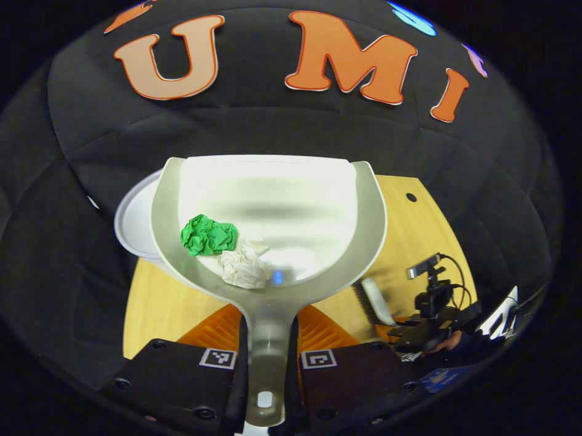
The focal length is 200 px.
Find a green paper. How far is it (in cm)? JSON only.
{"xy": [209, 237], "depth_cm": 15.6}
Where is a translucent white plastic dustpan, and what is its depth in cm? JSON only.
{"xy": [302, 204], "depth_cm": 16.7}
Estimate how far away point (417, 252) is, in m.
0.413
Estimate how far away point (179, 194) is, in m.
0.165
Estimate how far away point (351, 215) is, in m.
0.163
